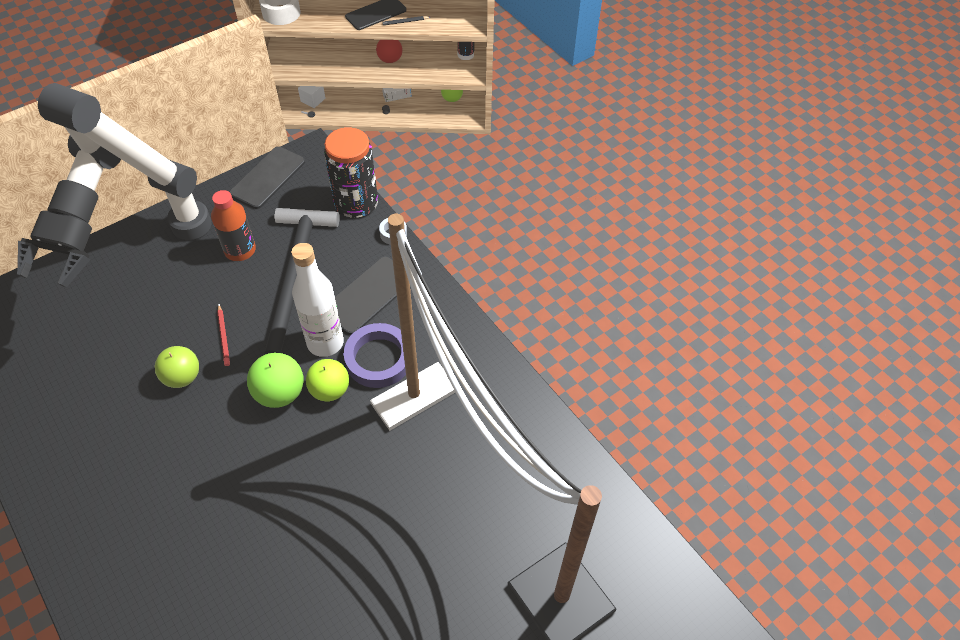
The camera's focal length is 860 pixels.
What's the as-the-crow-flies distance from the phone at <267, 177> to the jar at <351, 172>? 0.23 m
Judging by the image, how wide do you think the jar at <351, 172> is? 0.08 m
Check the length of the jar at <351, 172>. 0.16 m
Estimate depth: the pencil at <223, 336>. 1.39 m
